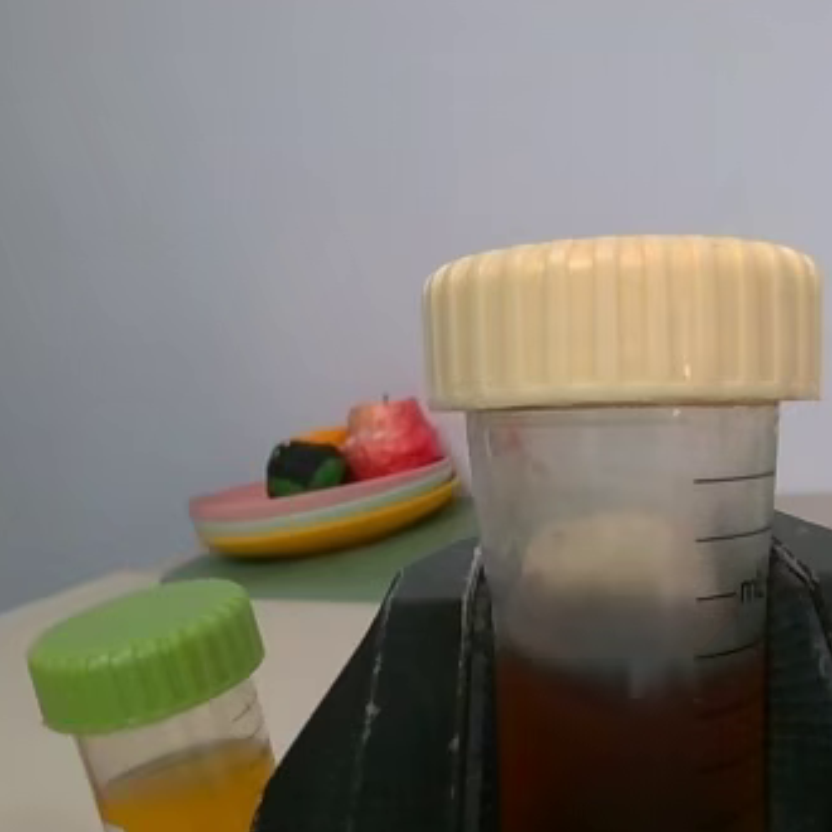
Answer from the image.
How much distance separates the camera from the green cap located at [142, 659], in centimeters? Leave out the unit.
13.5
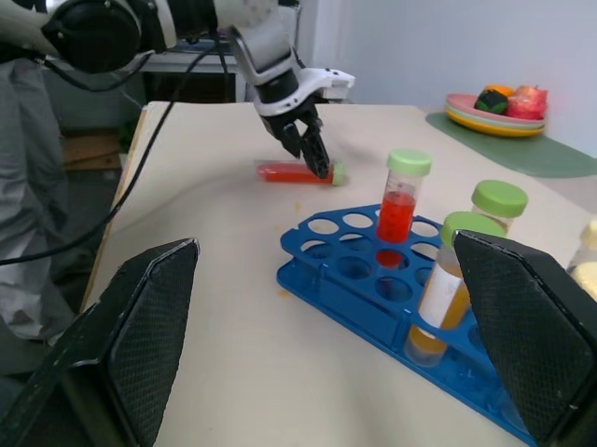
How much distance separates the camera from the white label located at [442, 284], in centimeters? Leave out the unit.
21.5
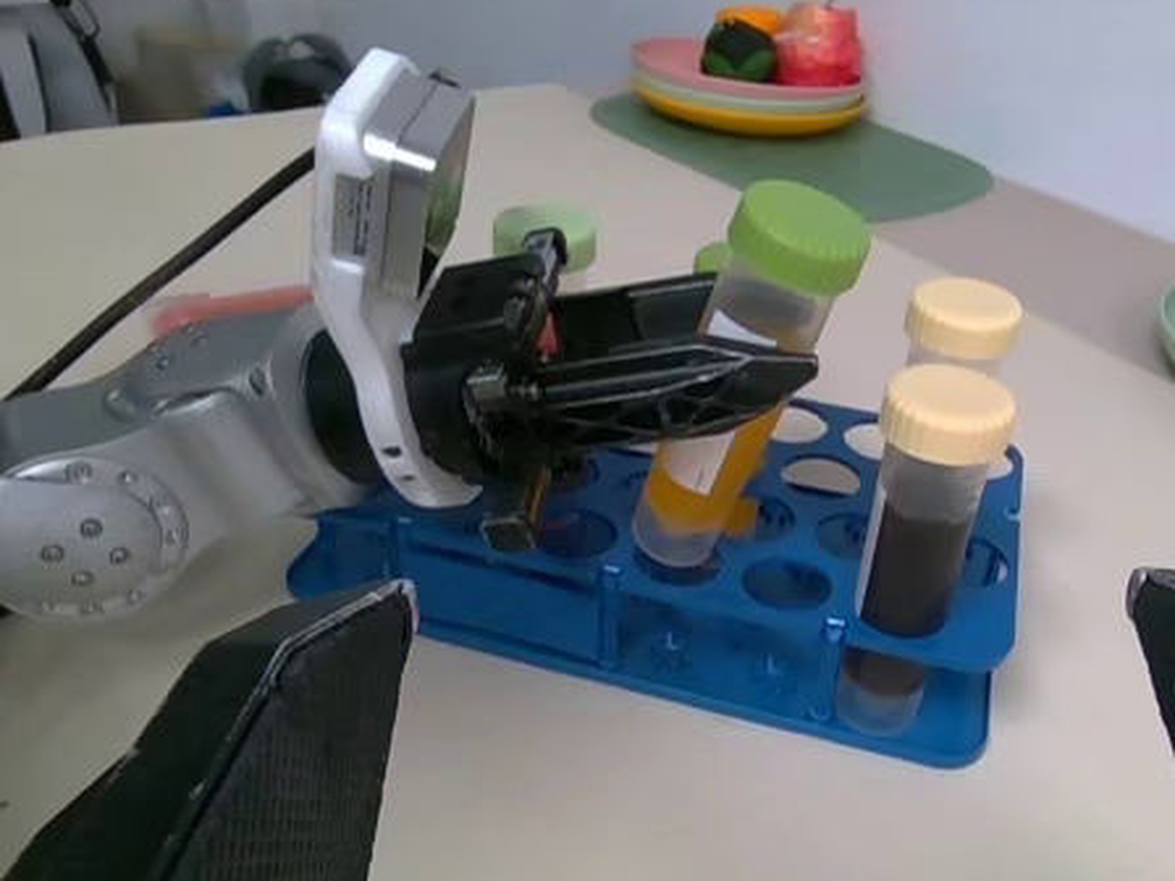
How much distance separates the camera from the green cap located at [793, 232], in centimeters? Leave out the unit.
23.4
